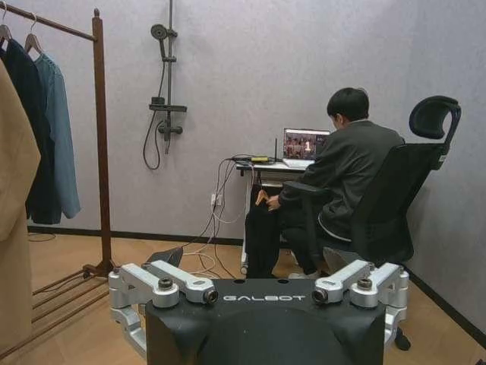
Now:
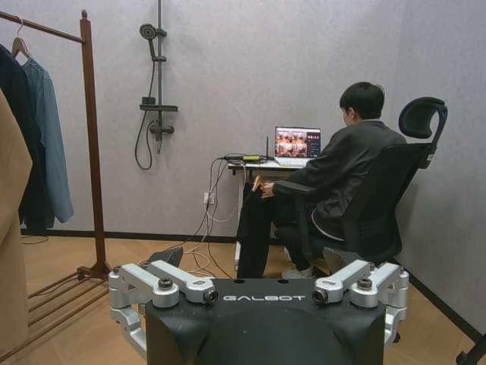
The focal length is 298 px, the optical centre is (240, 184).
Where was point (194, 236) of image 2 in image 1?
[200, 237]
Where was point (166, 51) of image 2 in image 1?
[177, 51]
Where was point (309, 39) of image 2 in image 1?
[320, 40]
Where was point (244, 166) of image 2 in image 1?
[253, 167]
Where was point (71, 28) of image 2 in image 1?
[83, 28]
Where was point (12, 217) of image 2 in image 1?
[19, 210]
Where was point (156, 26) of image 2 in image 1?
[167, 27]
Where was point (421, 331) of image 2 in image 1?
[432, 339]
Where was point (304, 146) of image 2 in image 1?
[313, 148]
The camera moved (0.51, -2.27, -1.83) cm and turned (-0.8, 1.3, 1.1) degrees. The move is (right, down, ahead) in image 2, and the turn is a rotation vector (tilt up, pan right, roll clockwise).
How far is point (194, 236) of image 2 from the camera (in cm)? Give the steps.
Match in image 1: (200, 237)
Lens distortion: small
Corrected for the turn = (200, 237) rotated by (0.8, -1.3, -1.1) degrees = (194, 234)
Shift in y = 234 − 236 = -2 px, too small to triangulate
Depth by eye ≈ 253.0 cm
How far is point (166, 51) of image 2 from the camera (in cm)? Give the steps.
Match in image 1: (177, 51)
Lens distortion: small
Corrected for the turn = (177, 51) rotated by (0.8, -1.3, -1.1) degrees = (167, 47)
Shift in y = 47 − 51 = -4 px, too small to triangulate
Depth by eye ≈ 225.6 cm
